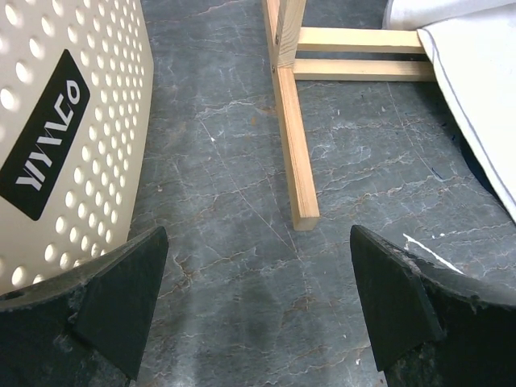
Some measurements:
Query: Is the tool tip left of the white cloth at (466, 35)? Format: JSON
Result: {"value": true}
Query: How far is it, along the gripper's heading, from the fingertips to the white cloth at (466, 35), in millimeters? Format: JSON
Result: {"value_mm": 149}
